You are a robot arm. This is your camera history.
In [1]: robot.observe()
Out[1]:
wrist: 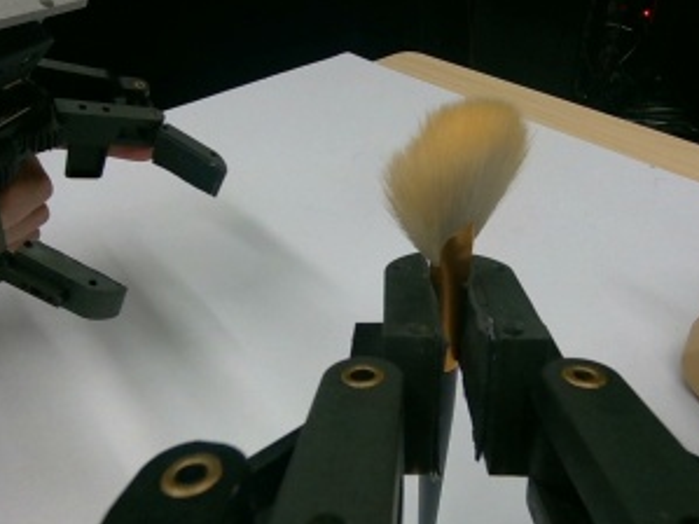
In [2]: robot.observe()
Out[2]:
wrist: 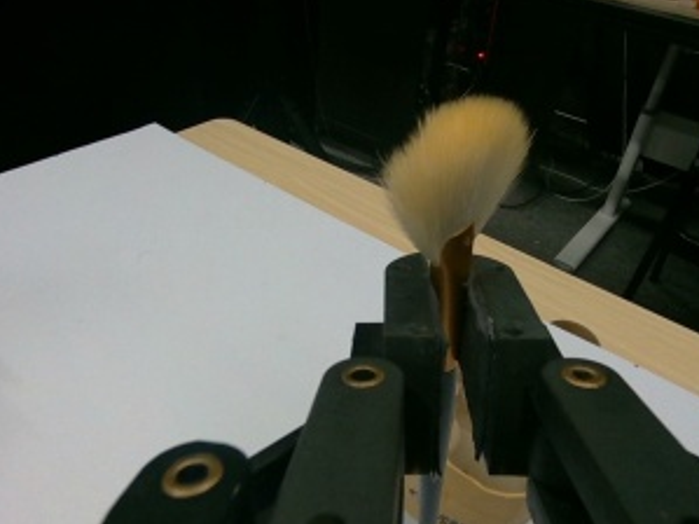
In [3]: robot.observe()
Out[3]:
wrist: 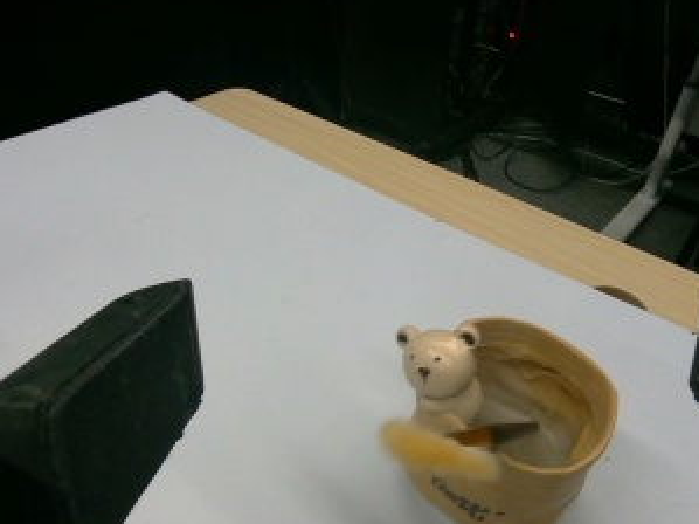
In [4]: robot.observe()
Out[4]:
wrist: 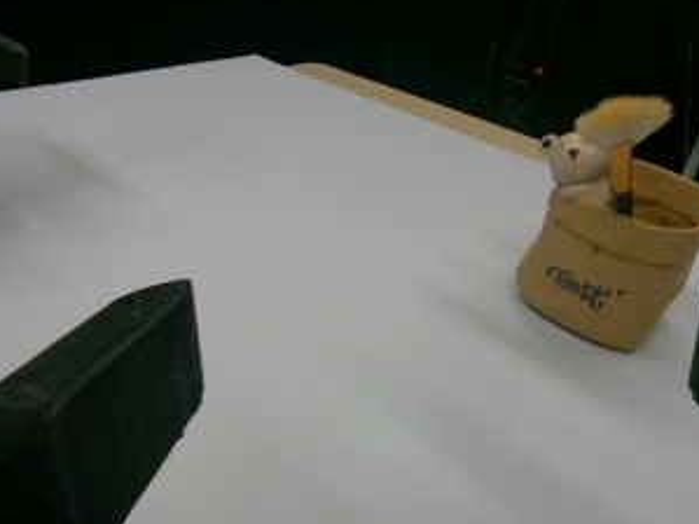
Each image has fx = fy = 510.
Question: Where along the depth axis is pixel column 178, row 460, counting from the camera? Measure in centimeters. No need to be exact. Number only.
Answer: 20

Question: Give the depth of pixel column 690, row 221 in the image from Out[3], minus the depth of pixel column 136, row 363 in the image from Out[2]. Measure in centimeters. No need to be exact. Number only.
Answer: 108

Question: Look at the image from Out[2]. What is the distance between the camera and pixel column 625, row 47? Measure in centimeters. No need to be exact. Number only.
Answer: 144

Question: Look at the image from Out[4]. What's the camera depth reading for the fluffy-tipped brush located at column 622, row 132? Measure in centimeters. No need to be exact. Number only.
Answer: 21

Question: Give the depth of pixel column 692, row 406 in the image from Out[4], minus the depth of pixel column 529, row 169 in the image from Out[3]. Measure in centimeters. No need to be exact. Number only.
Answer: -148

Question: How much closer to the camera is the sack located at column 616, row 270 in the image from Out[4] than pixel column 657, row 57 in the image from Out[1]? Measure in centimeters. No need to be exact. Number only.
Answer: 142

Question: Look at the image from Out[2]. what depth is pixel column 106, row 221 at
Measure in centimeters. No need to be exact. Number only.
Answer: 50

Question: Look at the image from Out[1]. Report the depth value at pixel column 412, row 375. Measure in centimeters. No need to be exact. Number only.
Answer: 8

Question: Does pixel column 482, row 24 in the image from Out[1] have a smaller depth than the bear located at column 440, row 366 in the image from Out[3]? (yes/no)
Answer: no

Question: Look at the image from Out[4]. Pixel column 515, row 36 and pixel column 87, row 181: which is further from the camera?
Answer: pixel column 515, row 36

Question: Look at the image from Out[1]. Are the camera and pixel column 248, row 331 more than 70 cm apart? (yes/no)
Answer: no

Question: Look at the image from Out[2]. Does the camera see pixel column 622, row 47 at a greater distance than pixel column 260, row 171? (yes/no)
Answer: yes

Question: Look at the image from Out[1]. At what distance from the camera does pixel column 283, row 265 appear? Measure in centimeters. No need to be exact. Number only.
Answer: 34

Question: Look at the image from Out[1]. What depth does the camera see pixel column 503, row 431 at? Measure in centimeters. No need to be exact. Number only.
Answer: 7

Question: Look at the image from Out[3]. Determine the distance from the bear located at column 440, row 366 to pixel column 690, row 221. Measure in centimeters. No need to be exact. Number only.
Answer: 163

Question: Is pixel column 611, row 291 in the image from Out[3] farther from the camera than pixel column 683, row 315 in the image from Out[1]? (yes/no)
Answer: yes

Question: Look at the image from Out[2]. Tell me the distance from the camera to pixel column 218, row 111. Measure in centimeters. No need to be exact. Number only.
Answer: 157

